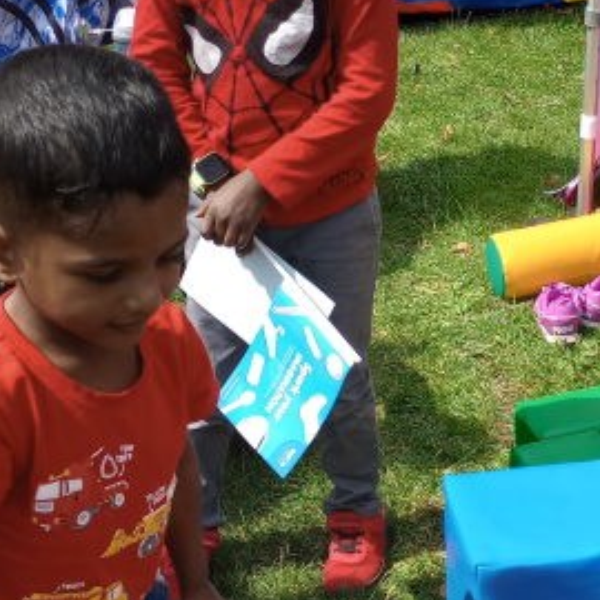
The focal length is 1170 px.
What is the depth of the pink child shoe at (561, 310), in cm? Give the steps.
Edge pixels: (558, 282), (558, 344)
Actual size across the line of sight ≈ 19.0 cm
Size in pixels = 344 − 282 = 62 px
Distance = focal length × actual size ÷ size in pixels = 1170 × 19.0 ÷ 62 = 358.5 cm
